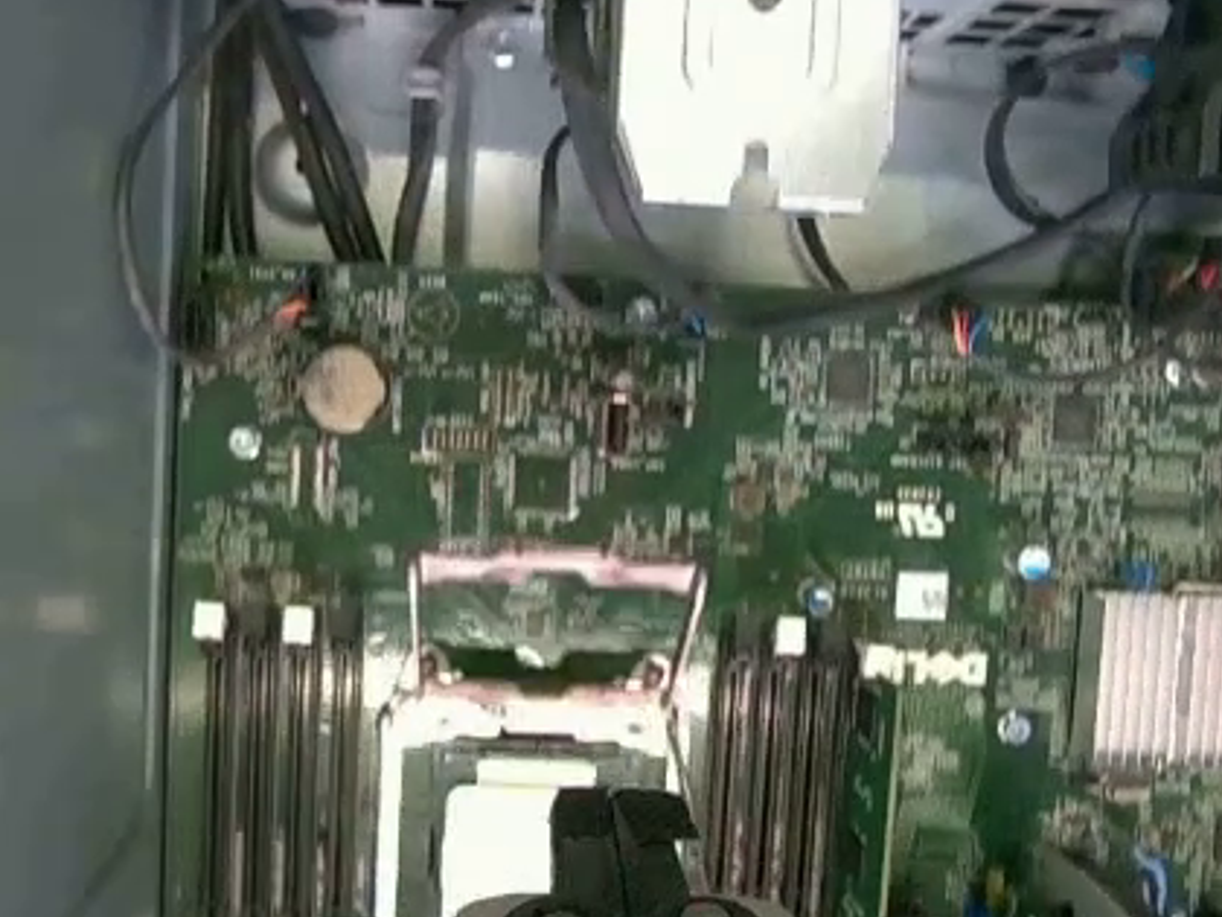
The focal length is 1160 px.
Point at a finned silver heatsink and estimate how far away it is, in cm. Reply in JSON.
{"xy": [1173, 679], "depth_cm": 28.4}
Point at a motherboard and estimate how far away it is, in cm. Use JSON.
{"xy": [973, 606], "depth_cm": 29.2}
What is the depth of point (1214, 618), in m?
0.284
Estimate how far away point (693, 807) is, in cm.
28.9
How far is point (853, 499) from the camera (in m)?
0.290
